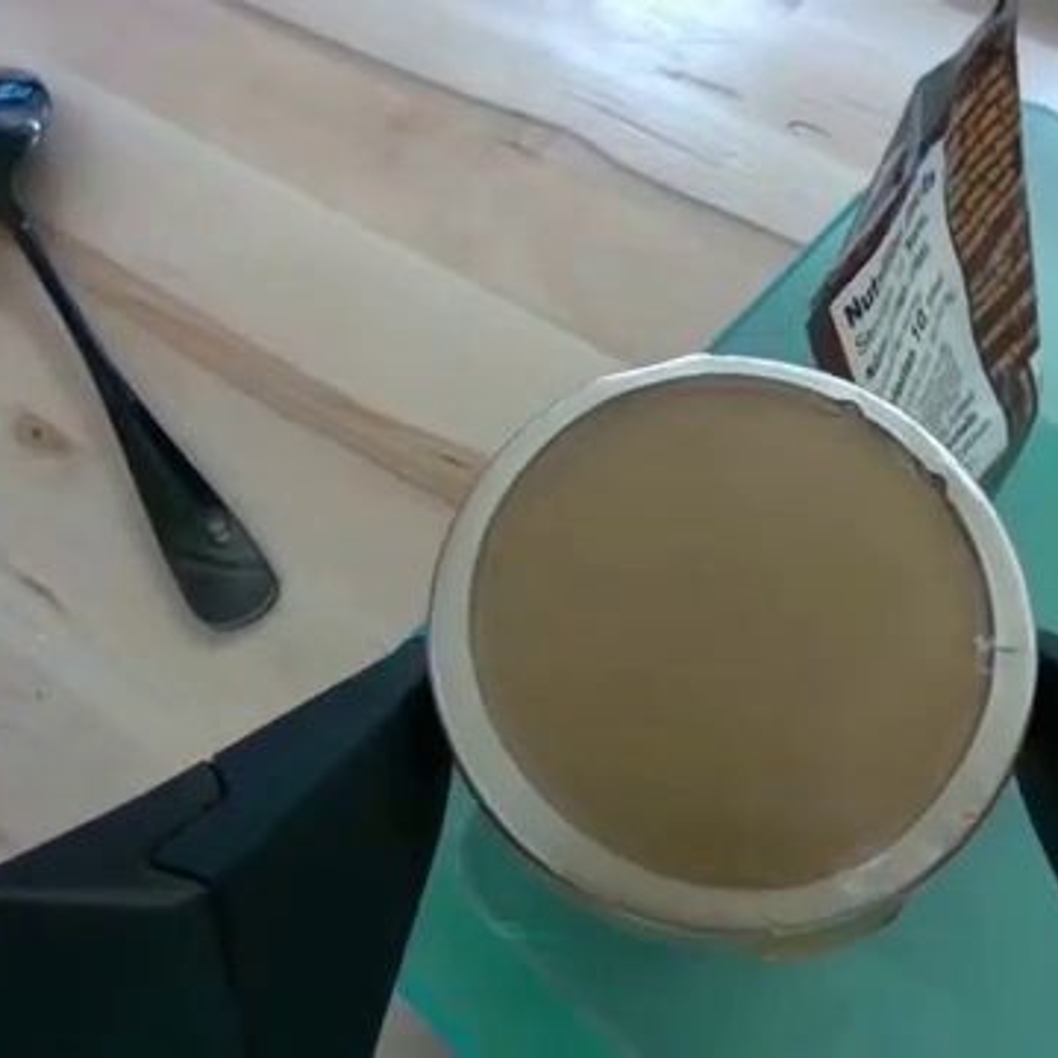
After mirroring the image top-to-bottom, which would appear higher, the brown snack packet at x=924, y=318 or the tan-lidded cup?
A: the tan-lidded cup
B: the brown snack packet
A

Does the brown snack packet at x=924, y=318 miss out on being the less distant of it and the tan-lidded cup from the lens?
A: yes
B: no
A

Which direction should the brown snack packet at x=924, y=318 be pushed, away from the camera or toward the camera, so it ends up the same distance from the lens as the tan-lidded cup?
A: away from the camera
B: toward the camera
B

Suppose wrapping paper unrolled sideways across the frame reached the brown snack packet at x=924, y=318 first and the tan-lidded cup second. Which edge, left or right, did it start at?
A: right
B: left
A

If someone pokes the right side of the tan-lidded cup from the camera's perspective, does it slide closer or farther with respect to the brown snack packet at x=924, y=318?
A: closer
B: farther
B

